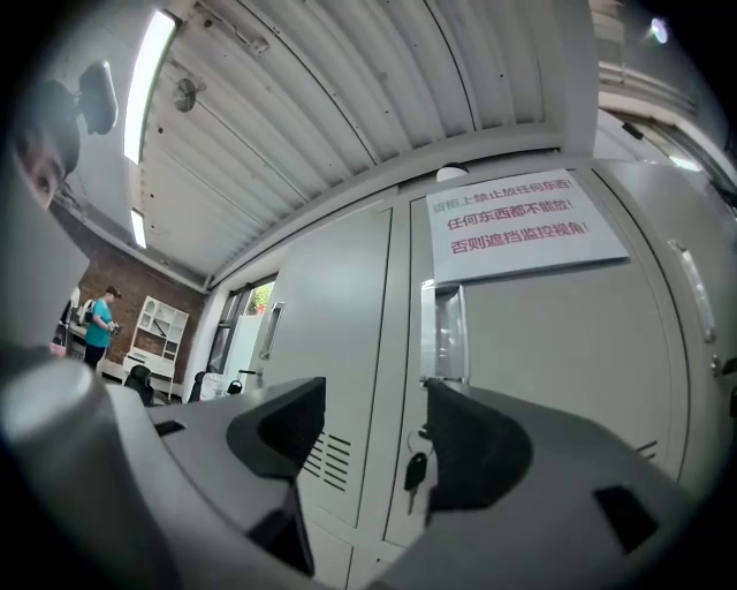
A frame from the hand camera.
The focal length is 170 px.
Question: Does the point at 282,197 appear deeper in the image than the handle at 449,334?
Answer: yes

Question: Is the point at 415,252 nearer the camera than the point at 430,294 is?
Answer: no

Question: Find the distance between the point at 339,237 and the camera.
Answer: 30.5 cm

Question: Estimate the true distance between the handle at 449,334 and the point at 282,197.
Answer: 184.5 cm

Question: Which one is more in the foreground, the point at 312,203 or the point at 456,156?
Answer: the point at 456,156

